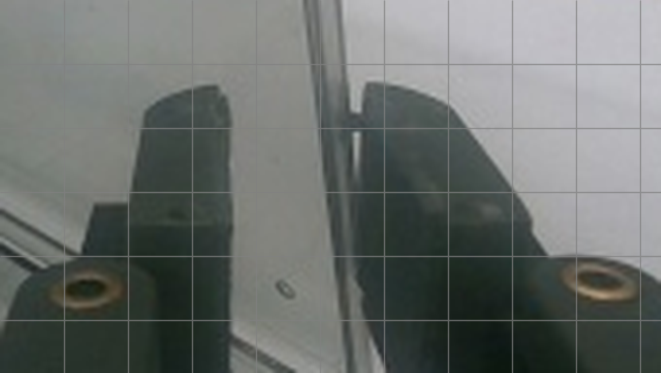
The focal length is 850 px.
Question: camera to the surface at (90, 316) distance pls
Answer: Roughly 6.5 cm from the viewpoint.

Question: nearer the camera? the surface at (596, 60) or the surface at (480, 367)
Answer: That's the surface at (480, 367).

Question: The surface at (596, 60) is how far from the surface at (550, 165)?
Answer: About 4.5 cm, straight-line.

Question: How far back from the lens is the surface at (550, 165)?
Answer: Approximately 22.1 cm.

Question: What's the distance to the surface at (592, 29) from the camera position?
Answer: 25.7 cm, roughly.

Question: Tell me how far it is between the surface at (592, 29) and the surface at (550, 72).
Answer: approx 2.3 cm

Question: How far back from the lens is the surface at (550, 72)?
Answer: Somewhere near 24.7 cm.

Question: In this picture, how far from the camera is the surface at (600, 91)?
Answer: It's 23.8 cm away.

